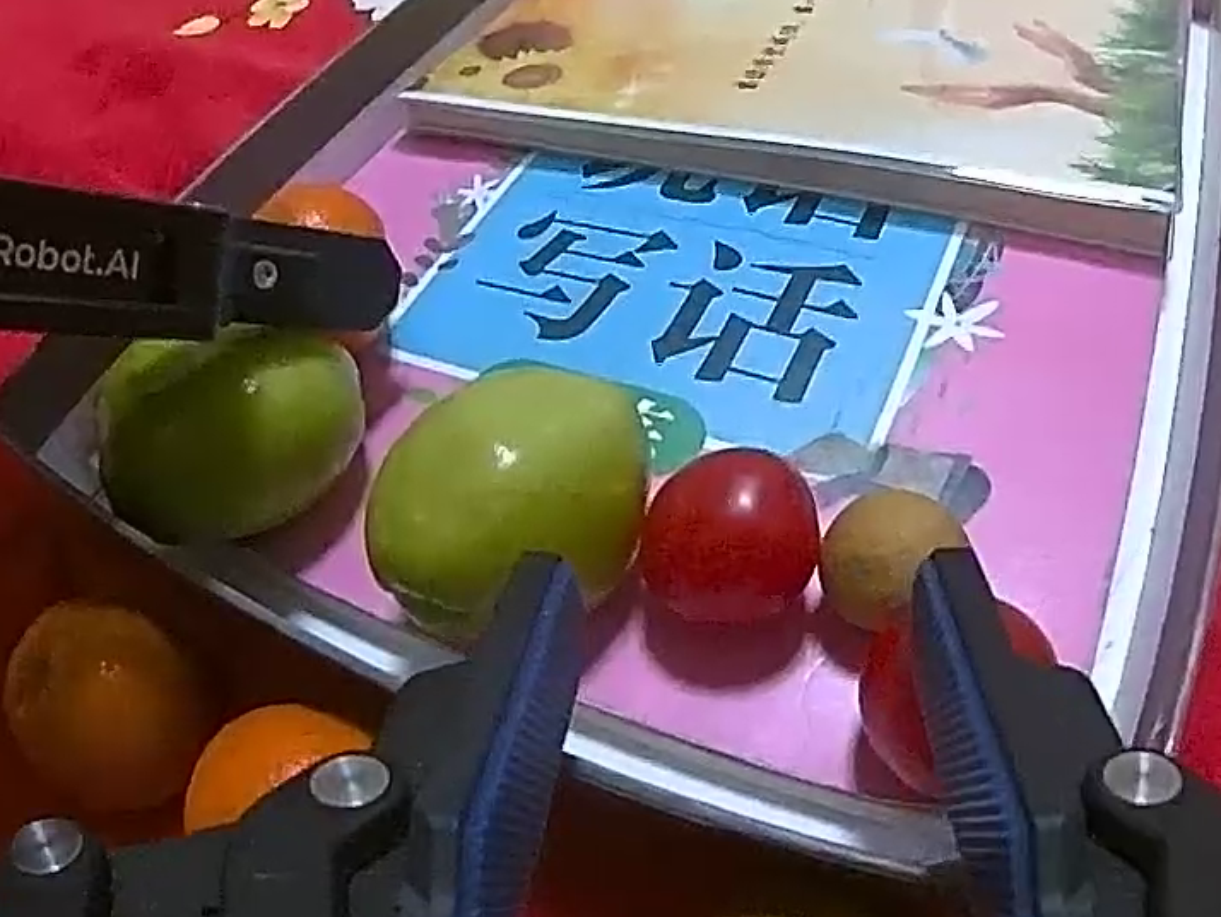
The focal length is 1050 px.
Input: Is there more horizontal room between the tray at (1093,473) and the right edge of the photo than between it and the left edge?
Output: No
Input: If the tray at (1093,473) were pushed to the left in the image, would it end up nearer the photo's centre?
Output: Yes
